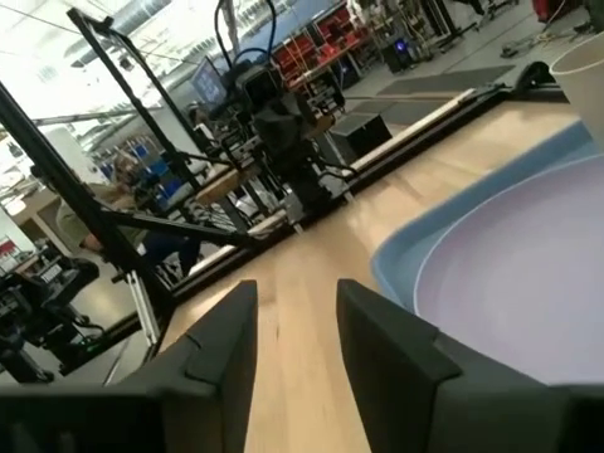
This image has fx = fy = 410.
Say the depth of the surface at (175, 214). (in centimetres) Answer in JSON.
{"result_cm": 212.9}
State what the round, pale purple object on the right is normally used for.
Serving or holding food
Could you estimate how far the surface at (240, 150) is from the camera (centimetres)? Answer in JSON.
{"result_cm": 57.5}
Quick one: the surface at (568, 27) nearer the lens than the plate at (545, 277)? Answer in JSON.
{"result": false}
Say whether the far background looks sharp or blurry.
Somewhat blurry
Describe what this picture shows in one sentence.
A tilted view past two dark gripper fingers shows a light wooden tabletop with a pale purple plate on a blue tray and part of a cup at the right, with black robot equipment and a busy workshop behind.
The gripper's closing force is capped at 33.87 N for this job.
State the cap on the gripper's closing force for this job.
33.87 N
How far is the surface at (422, 428) from me, looking through this camera (centimetres)? Answer in JSON.
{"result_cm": 6.4}
